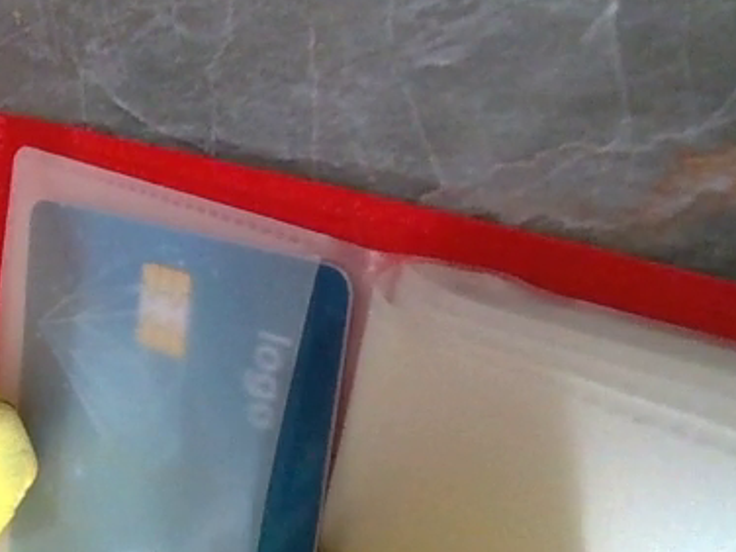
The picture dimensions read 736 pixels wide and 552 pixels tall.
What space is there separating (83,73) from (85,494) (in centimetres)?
6.1

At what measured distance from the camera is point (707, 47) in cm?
7.2

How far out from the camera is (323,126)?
8.9cm

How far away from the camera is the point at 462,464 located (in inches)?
3.07

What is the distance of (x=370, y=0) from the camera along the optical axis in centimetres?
8.5

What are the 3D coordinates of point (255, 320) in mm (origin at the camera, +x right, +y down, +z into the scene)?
(-14, 5, 92)

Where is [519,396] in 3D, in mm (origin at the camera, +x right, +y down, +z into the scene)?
(14, 12, 75)

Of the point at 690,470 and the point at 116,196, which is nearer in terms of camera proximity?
the point at 690,470

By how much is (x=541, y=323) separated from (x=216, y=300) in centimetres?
4.1

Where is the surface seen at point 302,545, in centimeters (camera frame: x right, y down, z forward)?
(-0.8, 3.1, 8.7)

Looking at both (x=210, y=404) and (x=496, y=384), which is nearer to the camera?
(x=496, y=384)

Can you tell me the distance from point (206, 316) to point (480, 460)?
0.039 metres

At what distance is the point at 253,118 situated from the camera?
0.093m

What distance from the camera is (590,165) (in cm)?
7.7

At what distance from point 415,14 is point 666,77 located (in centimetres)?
2.6

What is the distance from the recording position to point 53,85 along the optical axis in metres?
0.107

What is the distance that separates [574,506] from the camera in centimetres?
7.3

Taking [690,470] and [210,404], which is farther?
[210,404]

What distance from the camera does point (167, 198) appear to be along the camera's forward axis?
0.321 ft

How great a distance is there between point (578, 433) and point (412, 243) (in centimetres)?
2.6
